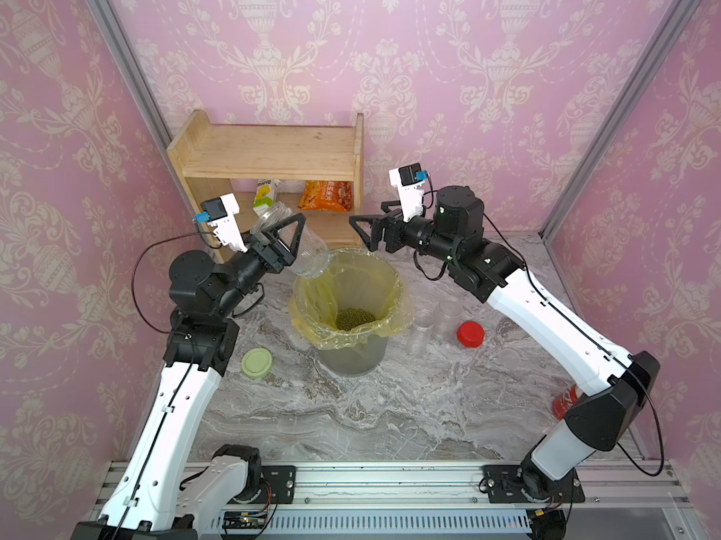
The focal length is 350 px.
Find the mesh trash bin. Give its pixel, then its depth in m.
(361, 357), 0.821 m
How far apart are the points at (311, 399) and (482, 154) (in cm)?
82.7
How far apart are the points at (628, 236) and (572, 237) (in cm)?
23.0
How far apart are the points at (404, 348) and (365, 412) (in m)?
0.199
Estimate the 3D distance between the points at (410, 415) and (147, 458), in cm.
59.0
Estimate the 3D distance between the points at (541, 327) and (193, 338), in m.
0.478
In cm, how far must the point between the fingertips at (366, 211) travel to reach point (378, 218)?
10.6
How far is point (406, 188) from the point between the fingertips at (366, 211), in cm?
11.3
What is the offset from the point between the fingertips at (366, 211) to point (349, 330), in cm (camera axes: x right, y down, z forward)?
-3.4, 23.0, 0.6
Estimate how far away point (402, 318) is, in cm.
73.9
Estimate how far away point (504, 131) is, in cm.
96.6
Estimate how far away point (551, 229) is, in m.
1.225
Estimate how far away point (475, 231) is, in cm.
52.8
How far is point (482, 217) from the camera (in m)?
0.521
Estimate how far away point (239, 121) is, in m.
0.943
